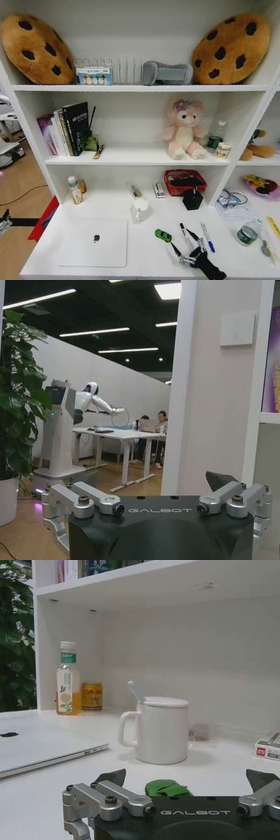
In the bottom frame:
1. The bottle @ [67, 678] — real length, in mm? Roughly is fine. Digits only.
202
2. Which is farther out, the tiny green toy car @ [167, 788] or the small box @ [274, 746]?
small box
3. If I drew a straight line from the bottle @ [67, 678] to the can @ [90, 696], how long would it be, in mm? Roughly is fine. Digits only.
94
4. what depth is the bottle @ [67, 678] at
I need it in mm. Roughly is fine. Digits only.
694
